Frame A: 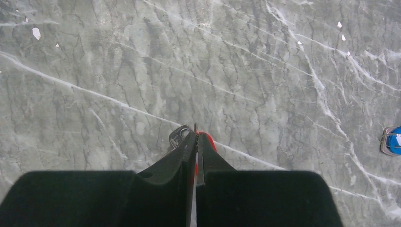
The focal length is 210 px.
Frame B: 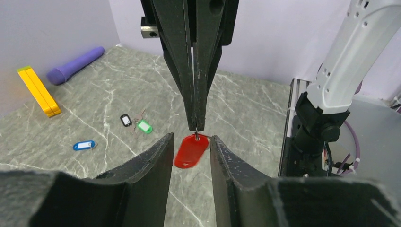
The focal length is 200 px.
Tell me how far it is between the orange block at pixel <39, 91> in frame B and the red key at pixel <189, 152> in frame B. Close to 55.1 cm.
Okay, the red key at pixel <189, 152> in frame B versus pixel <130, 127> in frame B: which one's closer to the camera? The red key at pixel <189, 152> in frame B is closer.
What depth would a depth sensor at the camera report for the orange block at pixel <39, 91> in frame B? Roughly 52.4 cm from the viewpoint.
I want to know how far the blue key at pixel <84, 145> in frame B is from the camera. Looks like 47.5 cm.
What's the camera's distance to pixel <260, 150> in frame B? It's about 48.0 cm away.
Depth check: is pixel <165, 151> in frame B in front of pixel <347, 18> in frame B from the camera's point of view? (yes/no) Yes
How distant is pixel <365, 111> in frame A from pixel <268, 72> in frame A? About 9.2 cm, straight-line.
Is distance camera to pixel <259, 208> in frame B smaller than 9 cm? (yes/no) Yes
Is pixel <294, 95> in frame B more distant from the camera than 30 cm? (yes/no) Yes
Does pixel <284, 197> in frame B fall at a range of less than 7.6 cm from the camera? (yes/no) Yes
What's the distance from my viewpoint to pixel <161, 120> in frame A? 15.9 cm, roughly.
